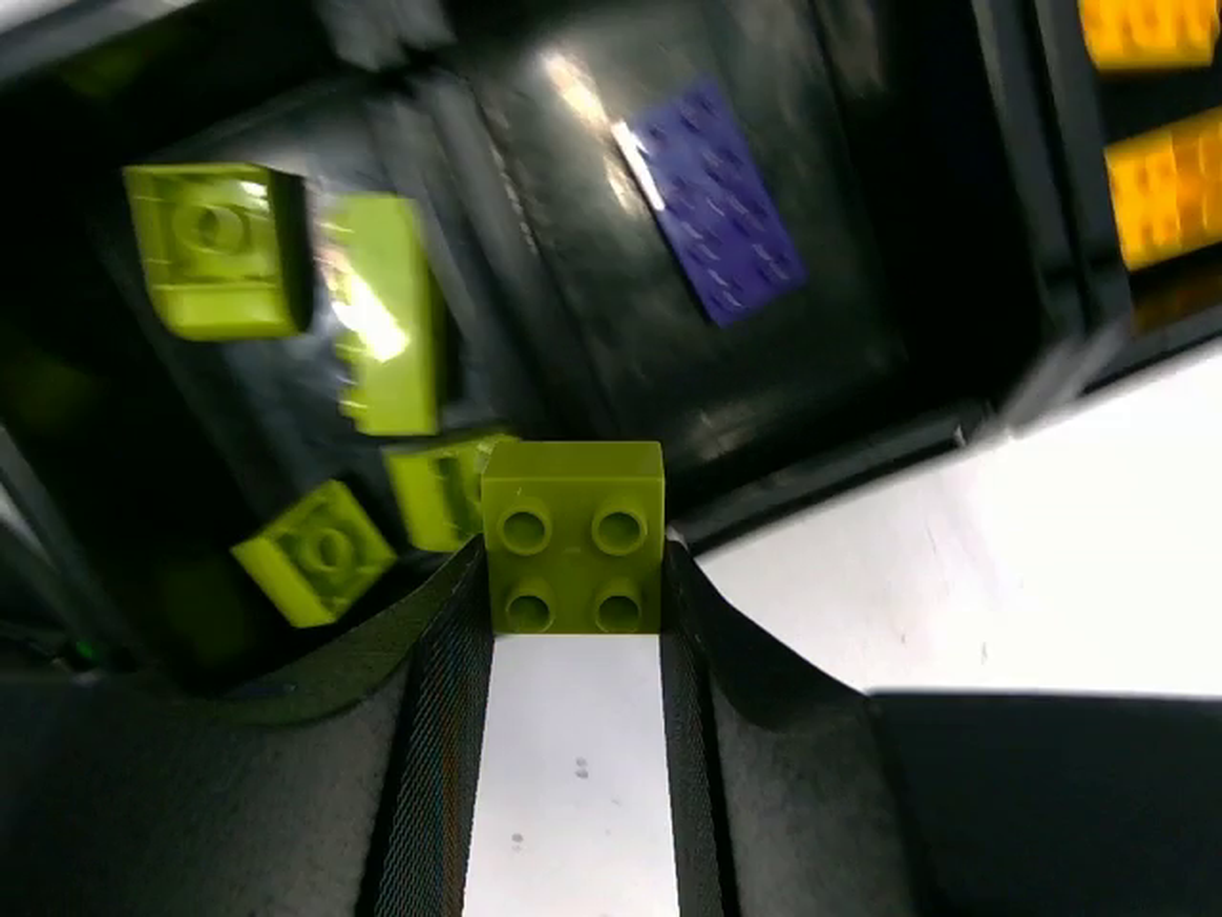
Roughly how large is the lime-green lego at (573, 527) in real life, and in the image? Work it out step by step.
Physical size ~ 3.7 cm
Opposite edges: (573, 444), (573, 633)
Size in the image = 633 - 444 = 189 px
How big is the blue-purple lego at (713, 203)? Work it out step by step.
Physical size ~ 6.3 cm
Opposite edges: (664, 105), (763, 303)
Size in the image = sqrt((763 - 664)**2 + (303 - 105)**2) = 221 px
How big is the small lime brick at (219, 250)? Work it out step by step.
Physical size ~ 4.6 cm
Opposite edges: (216, 165), (223, 338)
Size in the image = sqrt((223 - 216)**2 + (338 - 165)**2) = 173 px
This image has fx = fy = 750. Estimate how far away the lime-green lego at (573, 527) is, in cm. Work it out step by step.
Depth = focal length * physical size / size in the image = 750 * 3.7 / 189 = 14.7 cm
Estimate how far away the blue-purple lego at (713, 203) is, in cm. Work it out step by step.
Depth = focal length * physical size / size in the image = 750 * 6.3 / 221 = 21.4 cm
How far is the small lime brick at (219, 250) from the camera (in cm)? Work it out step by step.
Depth = focal length * physical size / size in the image = 750 * 4.6 / 173 = 19.9 cm
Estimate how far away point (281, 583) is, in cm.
21.7
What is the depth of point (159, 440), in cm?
20.9
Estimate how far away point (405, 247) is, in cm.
19.8
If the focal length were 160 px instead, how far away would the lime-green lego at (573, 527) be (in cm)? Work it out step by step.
Depth = focal length * physical size / size in the image = 160 * 3.7 / 189 = 3.1 cm
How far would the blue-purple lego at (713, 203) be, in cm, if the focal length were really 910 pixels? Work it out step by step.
Depth = focal length * physical size / size in the image = 910 * 6.3 / 221 = 25.9 cm
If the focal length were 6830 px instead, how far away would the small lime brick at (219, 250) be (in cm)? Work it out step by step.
Depth = focal length * physical size / size in the image = 6830 * 4.6 / 173 = 181.6 cm
